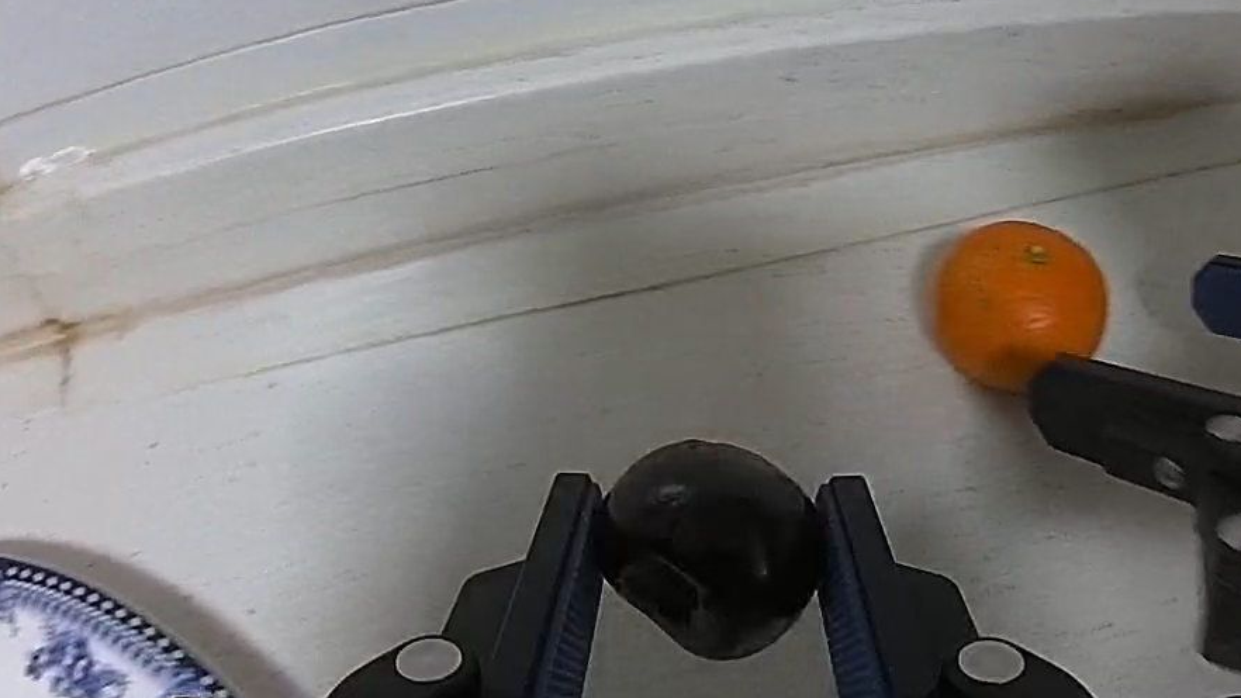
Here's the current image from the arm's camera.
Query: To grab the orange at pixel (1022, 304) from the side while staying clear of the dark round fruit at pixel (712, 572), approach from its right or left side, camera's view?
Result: Right
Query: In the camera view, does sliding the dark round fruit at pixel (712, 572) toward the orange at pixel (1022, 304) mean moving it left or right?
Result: Right
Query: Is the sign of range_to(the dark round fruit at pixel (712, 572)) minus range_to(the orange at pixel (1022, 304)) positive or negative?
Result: Negative
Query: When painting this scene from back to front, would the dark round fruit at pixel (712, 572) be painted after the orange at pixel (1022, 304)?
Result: Yes
